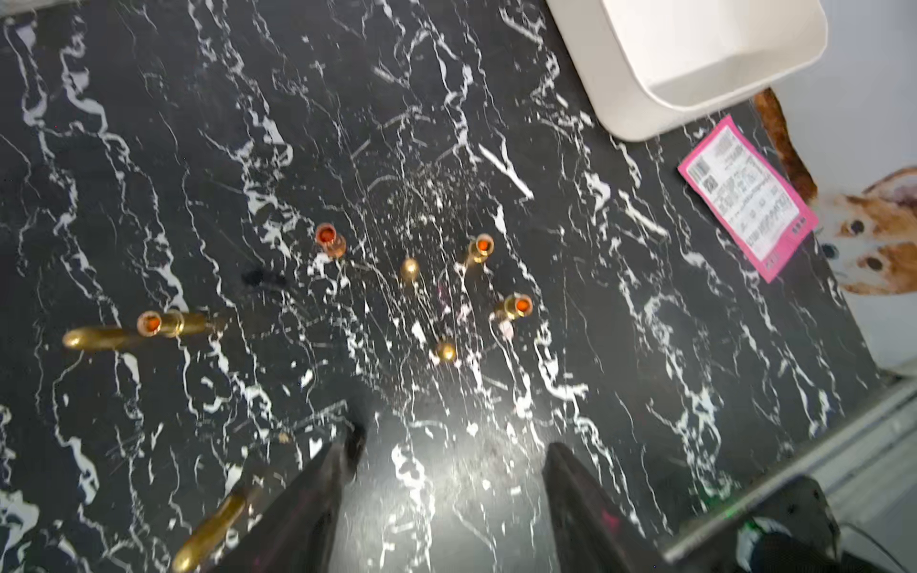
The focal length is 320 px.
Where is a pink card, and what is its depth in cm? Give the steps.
Pixel: (759, 207)
Edge pixels: (702, 141), (794, 252)
Apparent size = √((794 − 702)² + (252 − 141)²) = 144 px
Real size ≈ 17.2 cm
Depth = focal length × real size / apparent size = 320 × 17.2 / 144 = 38.2 cm
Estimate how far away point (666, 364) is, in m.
0.356
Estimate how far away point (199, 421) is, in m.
0.287
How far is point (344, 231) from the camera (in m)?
0.324
